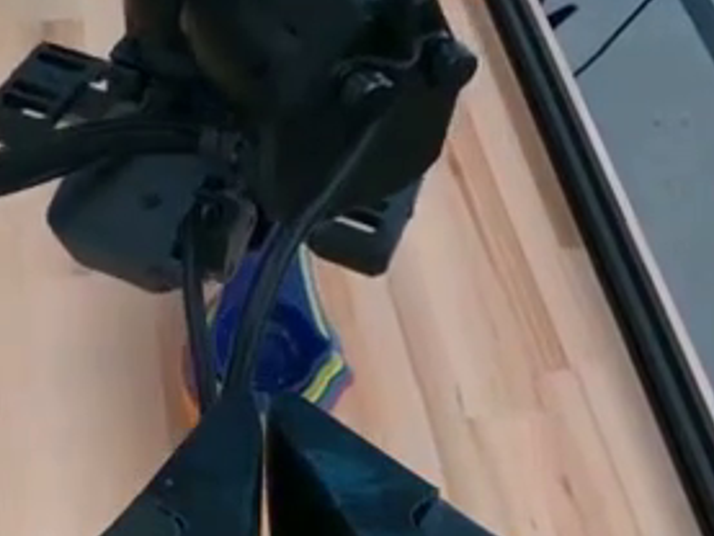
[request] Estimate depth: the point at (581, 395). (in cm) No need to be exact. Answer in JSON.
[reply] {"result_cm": 51}
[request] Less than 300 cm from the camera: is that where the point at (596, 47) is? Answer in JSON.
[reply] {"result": true}
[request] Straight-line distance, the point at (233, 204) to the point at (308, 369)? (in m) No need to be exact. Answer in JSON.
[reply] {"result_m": 0.14}
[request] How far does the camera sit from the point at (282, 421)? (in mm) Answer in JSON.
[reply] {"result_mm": 94}
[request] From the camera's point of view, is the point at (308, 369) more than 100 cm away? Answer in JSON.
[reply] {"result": false}
